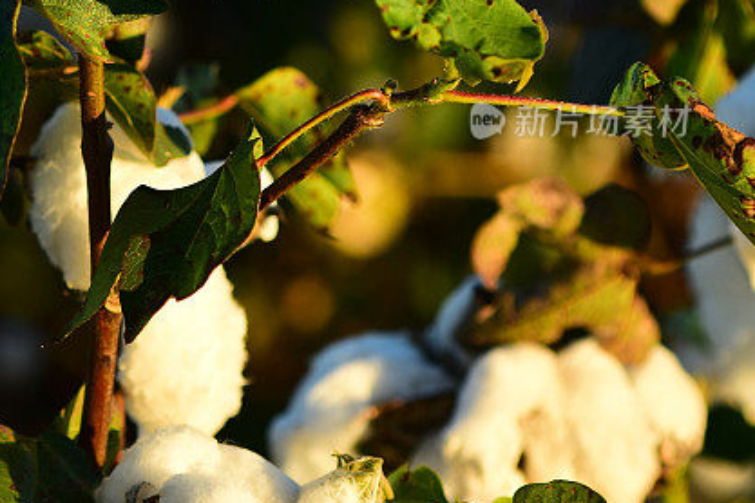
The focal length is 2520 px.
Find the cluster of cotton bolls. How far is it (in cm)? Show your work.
Position in the image: (502, 413)
Edges: (292, 398), (701, 427)
Size in pixels = √((701 − 292)² + (427 − 398)²) = 410 px
True size ≈ 9.3 cm
Depth = focal length × true size ÷ size in pixels = 2520 × 9.3 ÷ 410 = 57.2 cm
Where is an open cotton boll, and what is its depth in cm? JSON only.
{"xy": [607, 429], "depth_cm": 56.1}
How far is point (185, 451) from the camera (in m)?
0.454
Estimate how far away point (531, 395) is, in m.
0.564
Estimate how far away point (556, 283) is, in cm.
57.7
